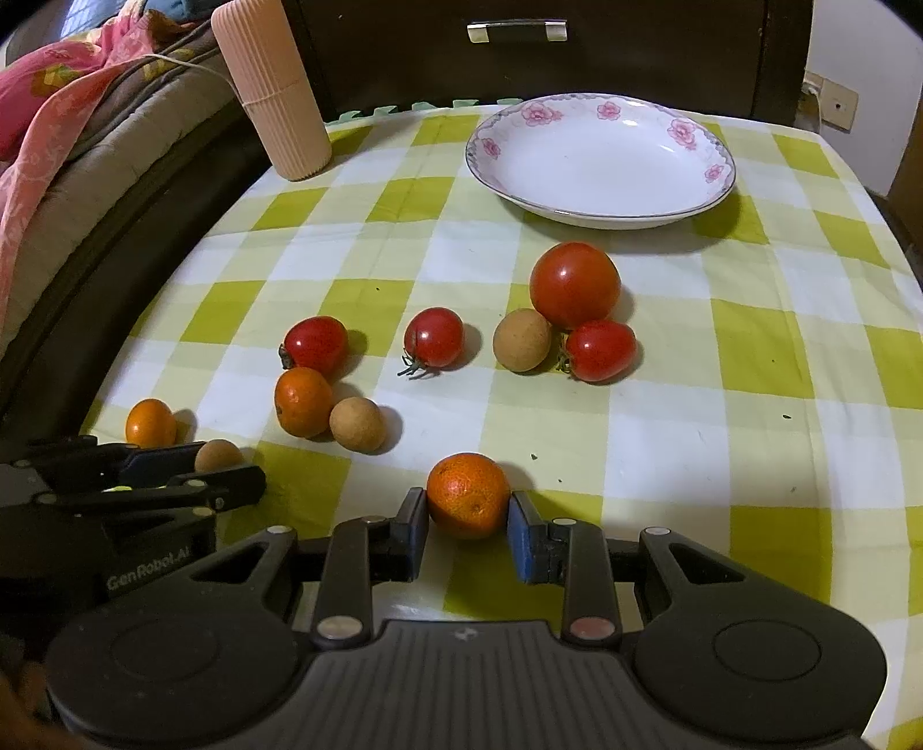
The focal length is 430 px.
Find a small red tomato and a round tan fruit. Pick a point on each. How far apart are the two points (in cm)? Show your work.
Small red tomato: at (600, 351), depth ≈ 18.0 cm
Round tan fruit: at (522, 339), depth ≈ 18.9 cm
Difference in the image plane ≈ 3.4 cm
Depth difference = 18.9 − 18.0 = 0.9 cm
Total distance = √(difference in the image plane² + depth difference²) = √(3.4² + 0.9²) = 3.5 cm
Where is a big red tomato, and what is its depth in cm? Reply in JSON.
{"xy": [574, 284], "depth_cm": 18.5}
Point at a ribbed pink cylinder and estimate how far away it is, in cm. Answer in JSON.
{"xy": [271, 87], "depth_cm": 25.1}
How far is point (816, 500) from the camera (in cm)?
14.3
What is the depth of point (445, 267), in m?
0.25
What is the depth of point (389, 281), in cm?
25.0
